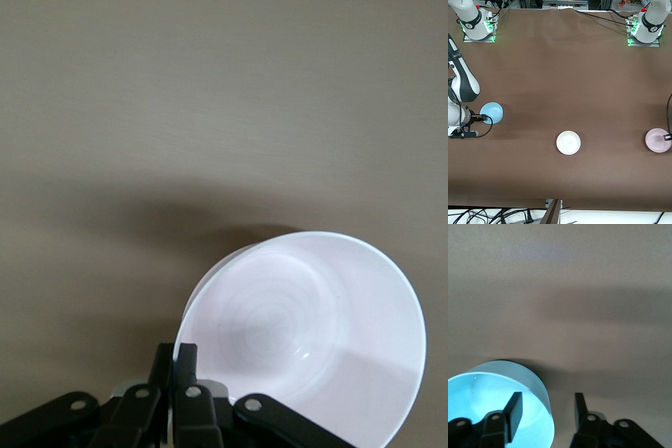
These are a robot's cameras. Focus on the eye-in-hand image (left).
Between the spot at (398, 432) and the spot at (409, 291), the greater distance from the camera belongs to the spot at (398, 432).
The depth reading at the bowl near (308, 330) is 20.5 centimetres.
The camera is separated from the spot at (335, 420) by 18.4 centimetres.
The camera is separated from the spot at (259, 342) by 20.5 centimetres.
